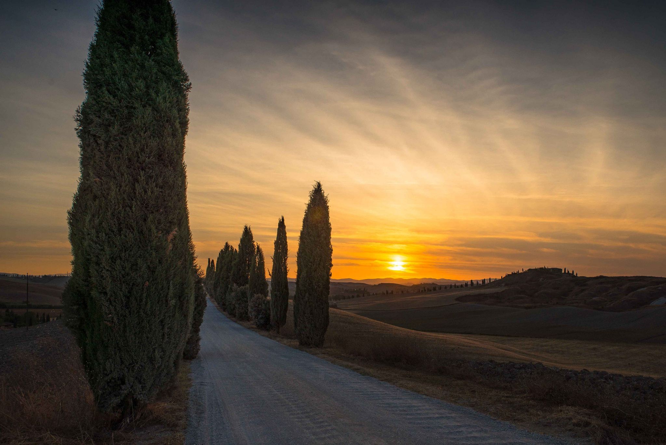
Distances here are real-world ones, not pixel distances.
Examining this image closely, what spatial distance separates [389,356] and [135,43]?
11.0 meters

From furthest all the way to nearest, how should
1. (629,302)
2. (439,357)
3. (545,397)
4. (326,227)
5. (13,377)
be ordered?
(629,302) → (326,227) → (439,357) → (13,377) → (545,397)

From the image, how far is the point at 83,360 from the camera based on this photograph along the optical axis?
550cm

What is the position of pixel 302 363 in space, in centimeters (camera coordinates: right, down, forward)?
(-98, 456, 1177)

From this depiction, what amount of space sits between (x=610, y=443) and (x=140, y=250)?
23.5 ft

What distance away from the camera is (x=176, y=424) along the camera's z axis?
5.77m

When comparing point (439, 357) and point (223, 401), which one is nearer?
point (223, 401)

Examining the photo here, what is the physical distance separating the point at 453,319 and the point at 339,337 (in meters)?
39.0

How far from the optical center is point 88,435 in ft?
15.8

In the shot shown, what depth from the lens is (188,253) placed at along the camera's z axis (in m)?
6.23

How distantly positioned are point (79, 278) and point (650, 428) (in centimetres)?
890

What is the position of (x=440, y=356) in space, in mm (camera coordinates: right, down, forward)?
(3839, 4775, 13016)

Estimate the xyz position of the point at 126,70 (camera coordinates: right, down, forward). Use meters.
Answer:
(-3.33, -2.45, 5.88)

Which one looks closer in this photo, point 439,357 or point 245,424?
point 245,424

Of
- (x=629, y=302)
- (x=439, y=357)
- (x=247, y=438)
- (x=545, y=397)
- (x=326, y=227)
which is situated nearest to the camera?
(x=247, y=438)

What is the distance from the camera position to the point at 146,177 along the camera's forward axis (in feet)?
18.9

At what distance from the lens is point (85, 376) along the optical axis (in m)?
5.52

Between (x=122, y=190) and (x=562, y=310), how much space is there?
2355 inches

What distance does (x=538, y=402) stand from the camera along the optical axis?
7.09 metres

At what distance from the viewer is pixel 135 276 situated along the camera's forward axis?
5438mm

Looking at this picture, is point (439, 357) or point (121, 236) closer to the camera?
point (121, 236)

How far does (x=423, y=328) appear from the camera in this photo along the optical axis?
45.9 m

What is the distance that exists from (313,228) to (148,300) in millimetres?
12408
